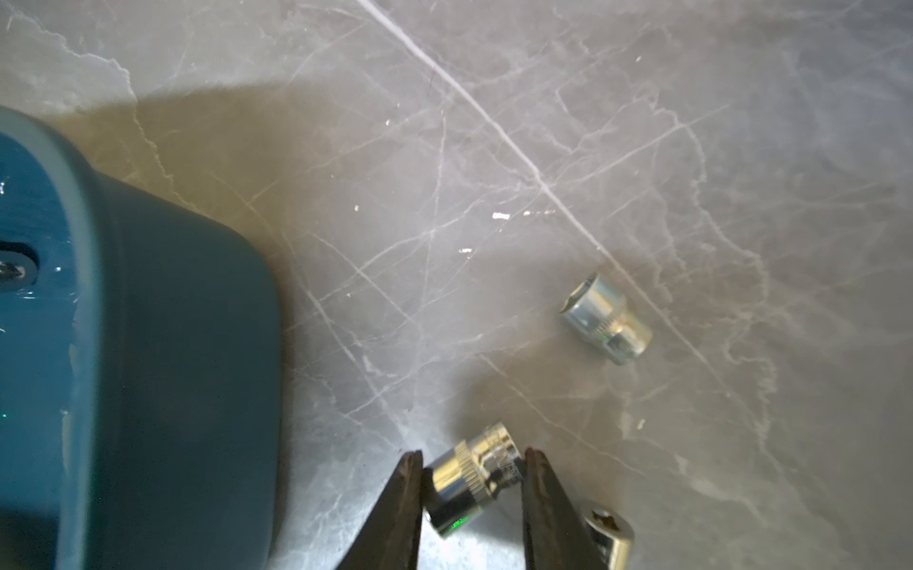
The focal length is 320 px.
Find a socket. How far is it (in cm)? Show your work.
Pixel: (469, 474)
Edges: (426, 509), (514, 443)
Apparent span = sqrt((514 - 426)**2 + (509 - 443)**2) = 110 px
Actual span ~ 2.9 cm
Depth = focal length * actual span / apparent span = 320 * 2.9 / 110 = 8.4 cm
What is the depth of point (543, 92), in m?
0.120
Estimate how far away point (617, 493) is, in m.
0.103
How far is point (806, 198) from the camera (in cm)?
10.1
